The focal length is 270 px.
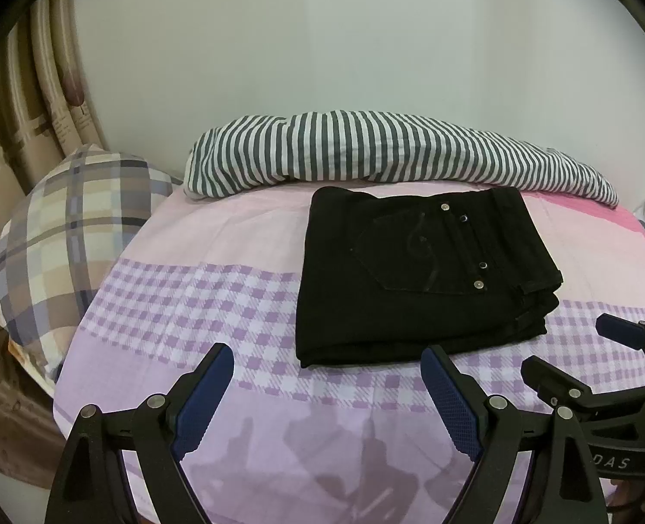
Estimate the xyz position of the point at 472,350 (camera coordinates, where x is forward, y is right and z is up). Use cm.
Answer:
(20.9, 14.0, -8.1)

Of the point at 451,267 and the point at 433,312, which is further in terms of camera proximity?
the point at 451,267

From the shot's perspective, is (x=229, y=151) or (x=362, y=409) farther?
(x=229, y=151)

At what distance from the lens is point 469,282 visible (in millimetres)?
232

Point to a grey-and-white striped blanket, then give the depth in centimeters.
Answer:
(368, 149), 38.7 centimeters

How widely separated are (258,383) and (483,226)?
0.290m

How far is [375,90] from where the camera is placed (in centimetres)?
47.8

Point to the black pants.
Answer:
(415, 279)

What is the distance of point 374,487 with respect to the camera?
5.55 inches

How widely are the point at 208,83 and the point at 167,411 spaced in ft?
2.242

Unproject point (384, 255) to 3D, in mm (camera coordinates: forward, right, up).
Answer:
(272, 64, 7)

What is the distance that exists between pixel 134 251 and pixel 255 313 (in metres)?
0.261

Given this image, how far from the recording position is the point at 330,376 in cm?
21.2

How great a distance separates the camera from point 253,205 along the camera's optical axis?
0.402 metres

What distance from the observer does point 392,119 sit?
1.327 ft

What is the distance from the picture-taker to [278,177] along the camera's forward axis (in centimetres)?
42.4

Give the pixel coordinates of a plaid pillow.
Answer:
(66, 231)

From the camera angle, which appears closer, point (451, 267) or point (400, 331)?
point (400, 331)

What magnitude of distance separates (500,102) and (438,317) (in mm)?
553

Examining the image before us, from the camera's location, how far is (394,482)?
141 mm
